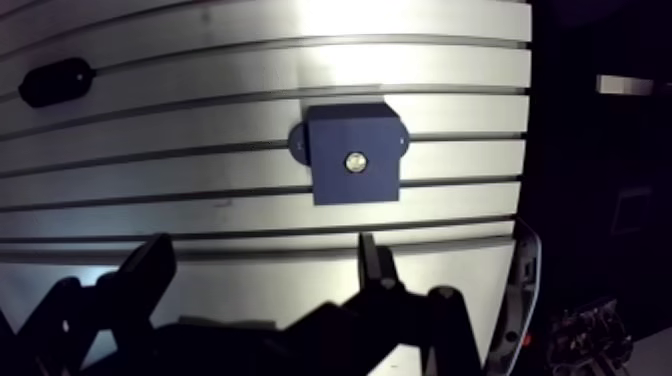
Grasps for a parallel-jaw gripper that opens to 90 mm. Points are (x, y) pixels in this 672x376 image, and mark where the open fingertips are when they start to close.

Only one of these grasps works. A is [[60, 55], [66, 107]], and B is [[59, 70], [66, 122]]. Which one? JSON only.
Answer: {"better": "A", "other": "finger_hits_object"}

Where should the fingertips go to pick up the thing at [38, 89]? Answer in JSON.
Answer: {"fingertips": [[53, 53], [61, 112]]}

